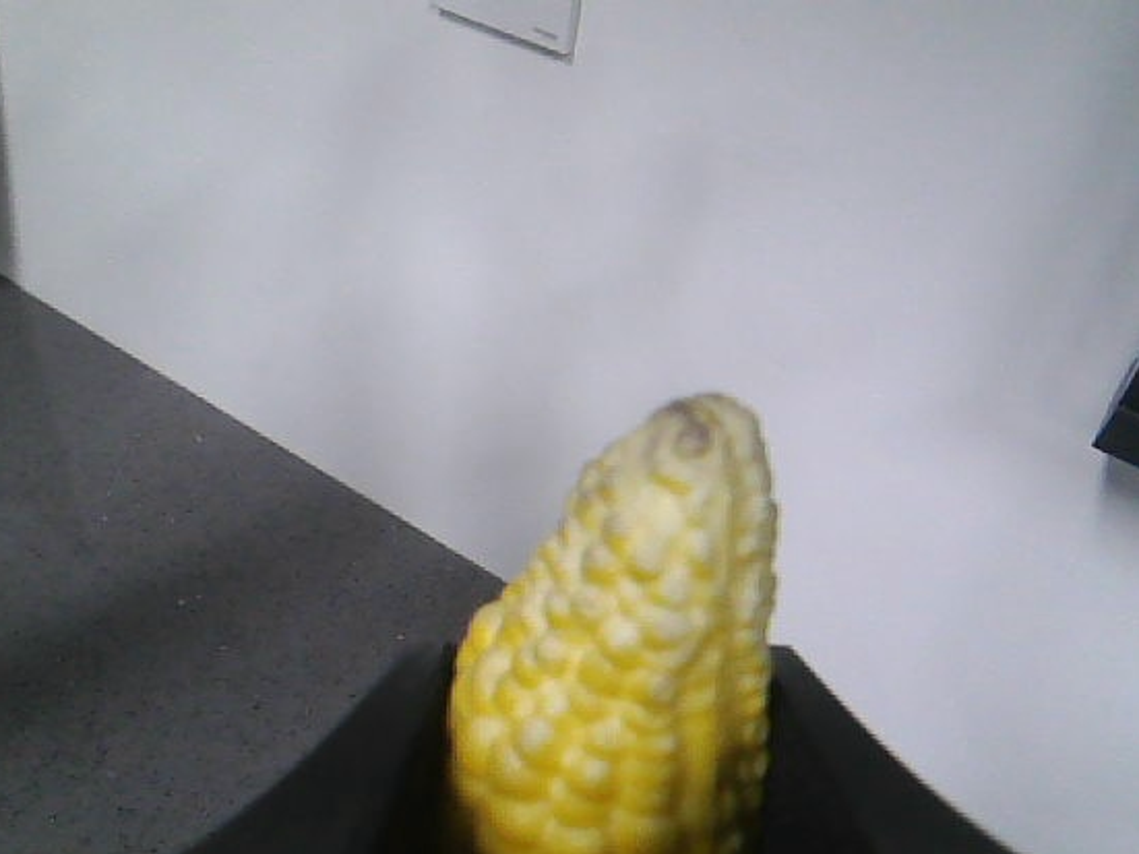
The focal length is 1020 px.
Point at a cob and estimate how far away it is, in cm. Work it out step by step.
Location: (610, 722)
Edges: (455, 681), (765, 714)
Apparent span = sqrt((765 - 455)^2 + (714 - 681)^2) = 312 px
Physical span: about 3.1 cm
Distance from the camera = focal length * physical span / apparent span = 1020 * 3.1 / 312 = 10.1 cm
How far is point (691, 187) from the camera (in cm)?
51.9
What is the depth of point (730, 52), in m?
0.48
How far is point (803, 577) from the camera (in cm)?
57.8
